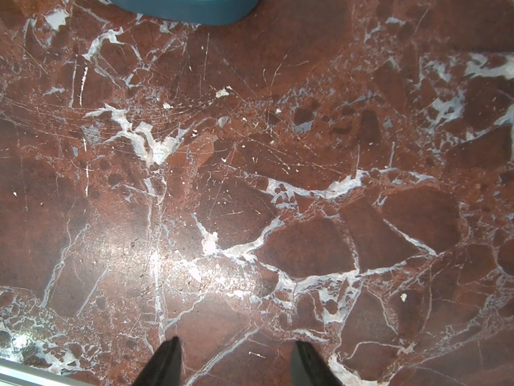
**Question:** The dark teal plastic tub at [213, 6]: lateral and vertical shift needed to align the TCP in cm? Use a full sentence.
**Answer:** To line the gripper up with the dark teal plastic tub at [213, 6], it should move 1.5 cm to the left and 11.9 cm up.

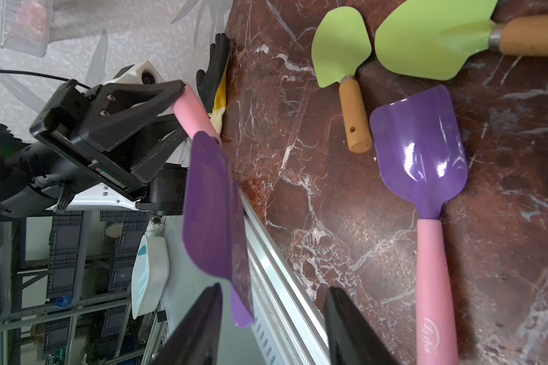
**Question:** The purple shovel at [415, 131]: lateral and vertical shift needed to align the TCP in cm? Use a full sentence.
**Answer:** To line the gripper up with the purple shovel at [415, 131], it should move 12.3 cm to the right and 1.6 cm up.

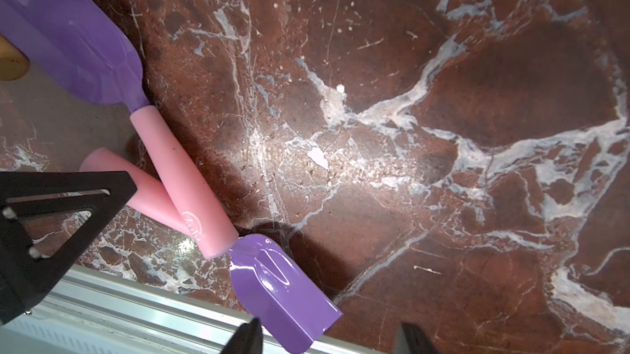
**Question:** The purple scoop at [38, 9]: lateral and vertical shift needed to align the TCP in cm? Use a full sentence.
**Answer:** To line the gripper up with the purple scoop at [38, 9], it should move 17.6 cm to the left and 8.0 cm up.

